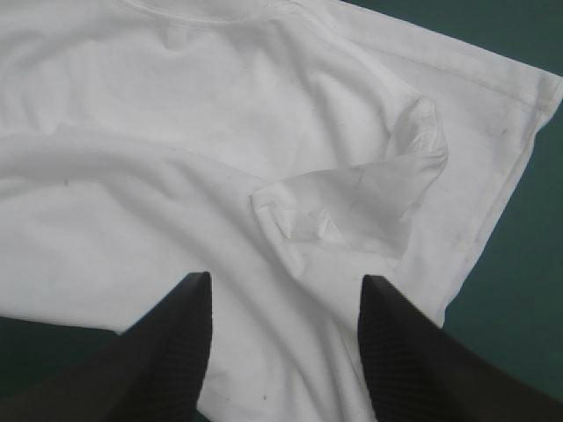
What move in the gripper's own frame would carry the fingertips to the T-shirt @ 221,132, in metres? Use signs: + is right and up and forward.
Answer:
-0.046, 0.000, 0.212
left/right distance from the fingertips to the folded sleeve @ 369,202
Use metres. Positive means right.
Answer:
0.059
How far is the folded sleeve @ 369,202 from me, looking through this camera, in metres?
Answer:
0.294
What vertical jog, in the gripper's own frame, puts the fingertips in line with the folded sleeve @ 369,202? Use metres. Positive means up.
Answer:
-0.038
